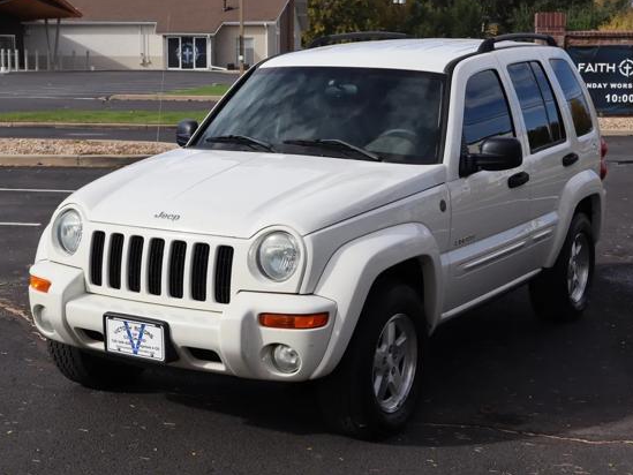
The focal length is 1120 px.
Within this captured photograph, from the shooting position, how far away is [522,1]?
69238 mm

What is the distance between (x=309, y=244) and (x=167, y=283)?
2.25ft

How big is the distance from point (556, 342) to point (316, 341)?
290 centimetres

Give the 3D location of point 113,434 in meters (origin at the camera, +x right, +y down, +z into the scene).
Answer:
(-0.98, 0.95, 5.41)

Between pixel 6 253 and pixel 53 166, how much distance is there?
695cm

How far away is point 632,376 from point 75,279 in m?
3.29

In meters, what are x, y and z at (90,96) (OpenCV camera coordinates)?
(-7.91, -4.94, 39.09)

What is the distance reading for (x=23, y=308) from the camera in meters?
7.95

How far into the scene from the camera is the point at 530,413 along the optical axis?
586 cm

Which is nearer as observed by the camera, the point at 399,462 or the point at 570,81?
the point at 399,462

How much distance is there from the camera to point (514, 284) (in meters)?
6.93

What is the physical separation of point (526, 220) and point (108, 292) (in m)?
2.82

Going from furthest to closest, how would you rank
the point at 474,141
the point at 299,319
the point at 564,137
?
1. the point at 564,137
2. the point at 474,141
3. the point at 299,319

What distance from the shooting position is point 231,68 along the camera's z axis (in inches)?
2656

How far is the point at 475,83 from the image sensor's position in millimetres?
6519

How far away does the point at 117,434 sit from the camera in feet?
17.8

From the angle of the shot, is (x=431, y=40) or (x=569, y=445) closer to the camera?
(x=569, y=445)

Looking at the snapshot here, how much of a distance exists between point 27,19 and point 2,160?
2220 inches

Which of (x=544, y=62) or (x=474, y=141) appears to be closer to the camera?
(x=474, y=141)

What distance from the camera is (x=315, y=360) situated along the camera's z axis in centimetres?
493

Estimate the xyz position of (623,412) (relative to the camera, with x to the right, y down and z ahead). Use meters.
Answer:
(1.61, 0.92, 5.89)

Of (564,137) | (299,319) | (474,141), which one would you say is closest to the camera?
(299,319)

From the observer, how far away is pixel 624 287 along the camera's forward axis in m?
8.96
